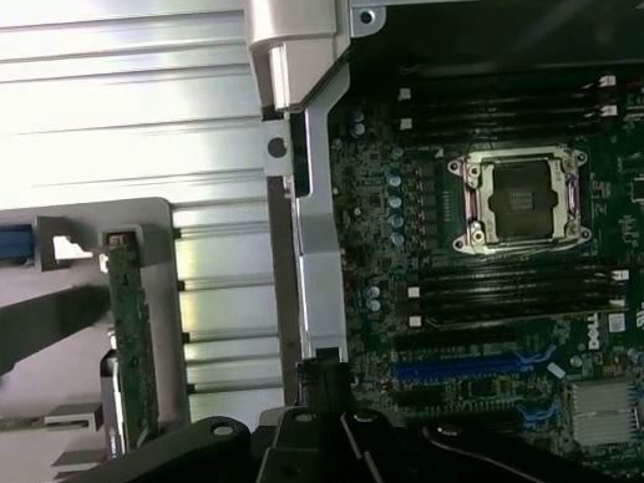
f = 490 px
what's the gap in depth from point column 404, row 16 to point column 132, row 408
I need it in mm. Point column 132, row 408 is 78 millimeters farther back.
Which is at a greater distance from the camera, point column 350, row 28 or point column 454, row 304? Point column 454, row 304 is the more distant one.
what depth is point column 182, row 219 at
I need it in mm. It's roughly 363 millimeters from the lens.
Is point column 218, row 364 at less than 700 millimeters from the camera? yep
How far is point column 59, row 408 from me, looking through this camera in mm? The camera is 348 millimeters from point column 59, row 408.
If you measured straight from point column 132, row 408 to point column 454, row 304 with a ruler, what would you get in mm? Roughly 227 millimeters.
